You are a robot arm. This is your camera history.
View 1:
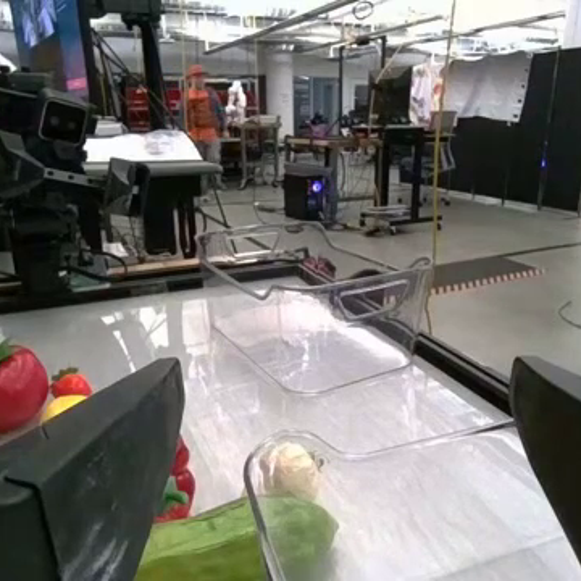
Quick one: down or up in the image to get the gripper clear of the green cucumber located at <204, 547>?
up

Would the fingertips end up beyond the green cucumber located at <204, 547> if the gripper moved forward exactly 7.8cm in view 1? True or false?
false

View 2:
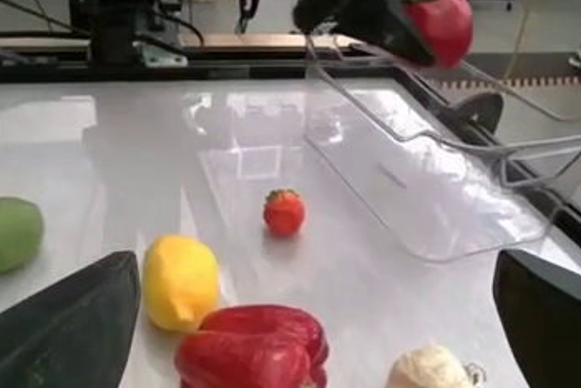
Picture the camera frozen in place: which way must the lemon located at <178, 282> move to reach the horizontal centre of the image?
right

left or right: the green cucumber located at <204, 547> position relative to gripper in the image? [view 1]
left

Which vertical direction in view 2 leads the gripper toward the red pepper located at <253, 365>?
down

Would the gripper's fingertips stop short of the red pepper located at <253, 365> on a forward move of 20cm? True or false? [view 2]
false

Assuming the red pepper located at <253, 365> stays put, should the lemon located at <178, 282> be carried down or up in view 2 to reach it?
down

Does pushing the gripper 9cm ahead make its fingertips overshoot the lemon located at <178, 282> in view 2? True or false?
false

